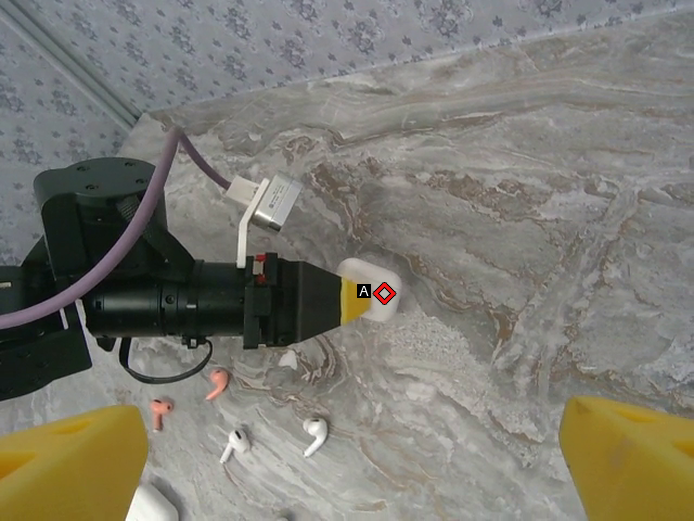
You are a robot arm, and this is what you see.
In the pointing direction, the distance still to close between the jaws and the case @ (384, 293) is 23.6 cm.
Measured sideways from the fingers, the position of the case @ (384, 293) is 3.0 cm to the right.
